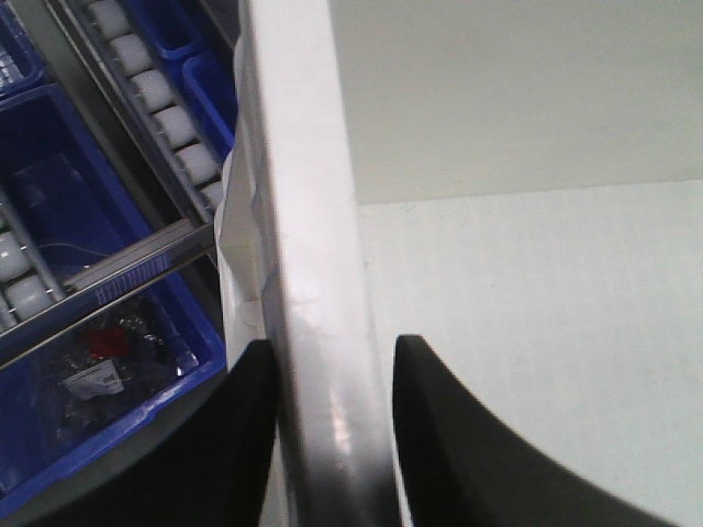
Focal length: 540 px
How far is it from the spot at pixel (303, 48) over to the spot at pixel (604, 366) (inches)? Roughly 12.1 inches.
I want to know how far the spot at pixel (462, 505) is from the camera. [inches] Roughly 2.6 inches.
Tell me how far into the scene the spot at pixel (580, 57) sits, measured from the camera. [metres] Roughly 0.190 metres.
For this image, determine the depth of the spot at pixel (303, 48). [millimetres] Roughly 110 millimetres.
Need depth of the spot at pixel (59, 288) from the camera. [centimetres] Roughly 38.4 centimetres.
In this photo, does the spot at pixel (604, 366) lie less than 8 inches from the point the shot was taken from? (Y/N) N.
